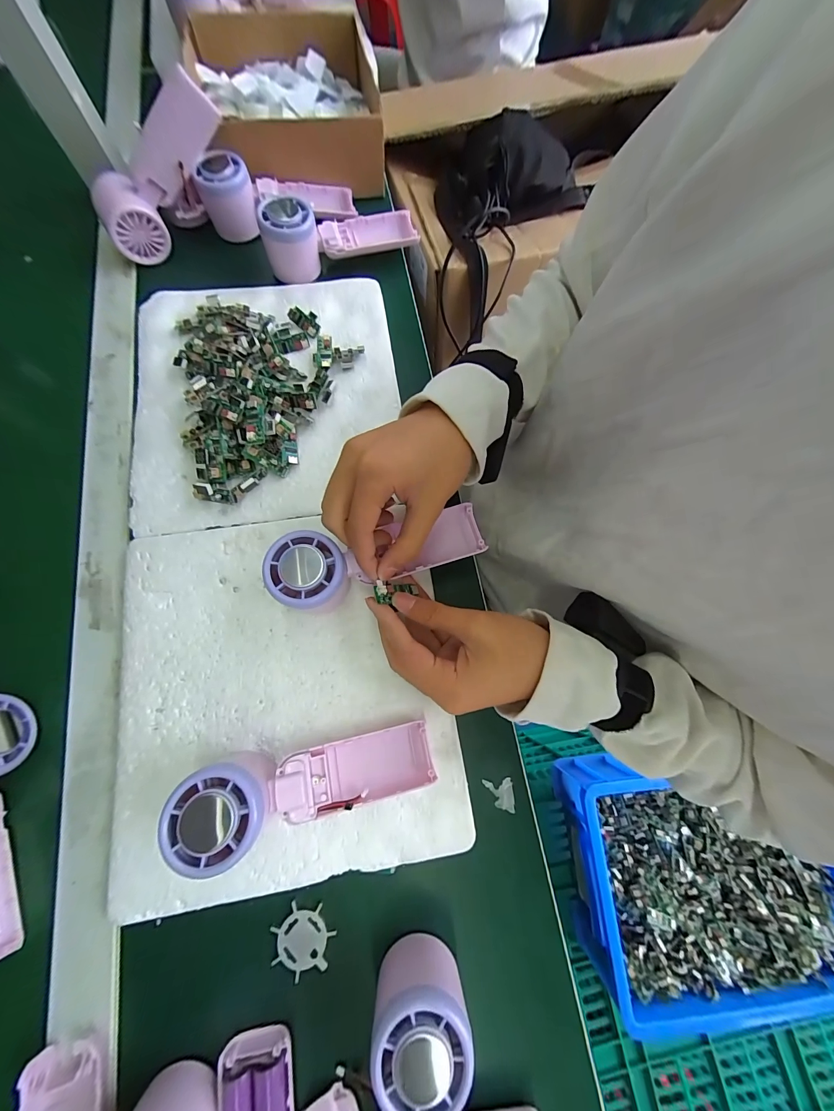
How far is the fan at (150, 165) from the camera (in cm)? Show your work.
Opposite edges: (187, 74), (119, 251)
Physical size ≈ 18.9 cm
Size in pixels = √((187 − 119)² + (251 − 74)²) = 190 px
Focal length ≈ 360 px
Distance from the camera = focal length × physical size ÷ size in pixels = 360 × 18.9 ÷ 190 = 35.8 cm
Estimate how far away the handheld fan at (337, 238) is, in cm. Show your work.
Opposite edges: (270, 265), (409, 213)
Physical size ≈ 16.0 cm
Size in pixels = √((409 − 270)² + (265 − 213)²) = 148 px
Distance from the camera = focal length × physical size ÷ size in pixels = 360 × 16.0 ÷ 148 = 38.9 cm
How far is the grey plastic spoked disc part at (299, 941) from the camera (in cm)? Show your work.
Opposite edges: (294, 900), (294, 983)
Physical size ≈ 5.7 cm
Size in pixels = 983 − 900 = 83 px
Distance from the camera = focal length × physical size ÷ size in pixels = 360 × 5.7 ÷ 83 = 24.7 cm
